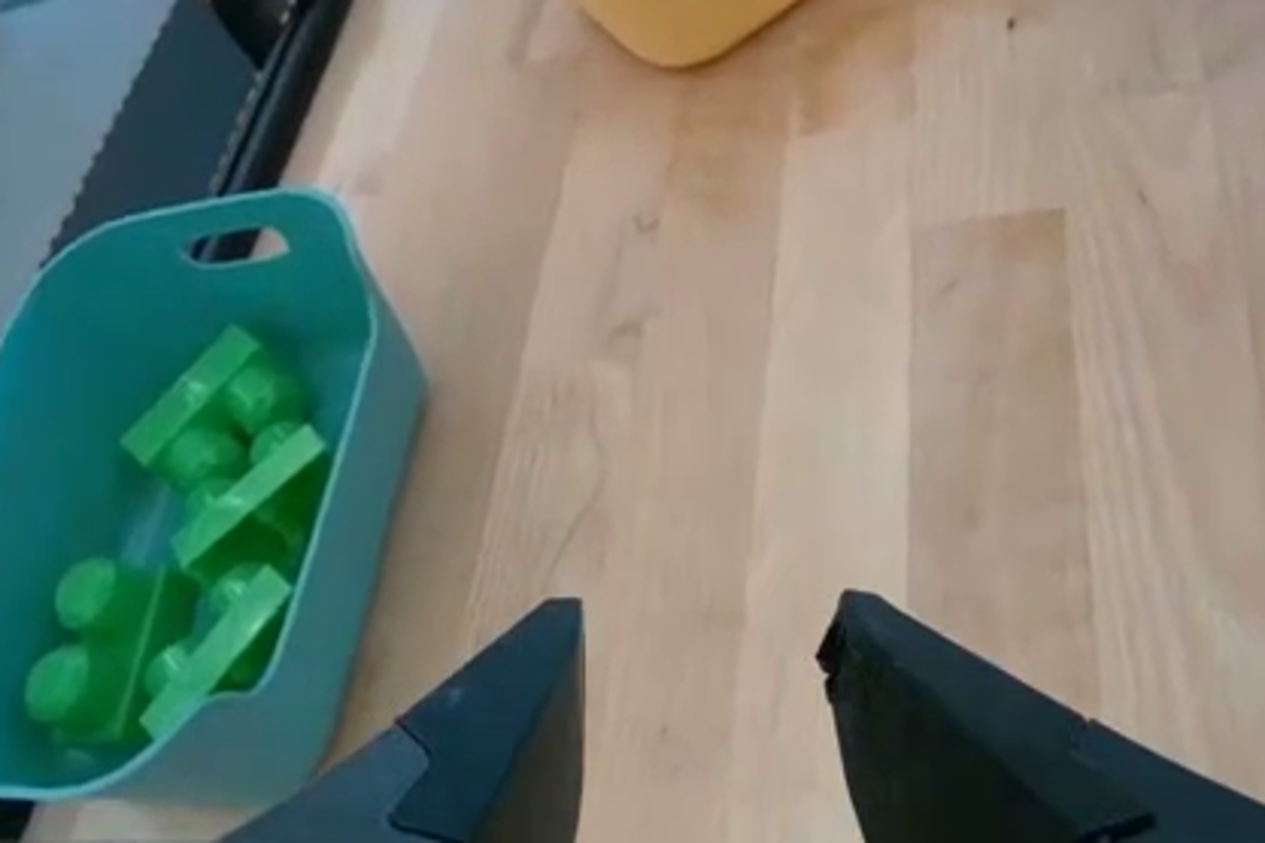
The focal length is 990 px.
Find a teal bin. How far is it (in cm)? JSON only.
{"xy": [40, 501], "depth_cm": 35.1}
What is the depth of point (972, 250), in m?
0.322
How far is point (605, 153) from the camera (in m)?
0.406
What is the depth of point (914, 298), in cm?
32.0
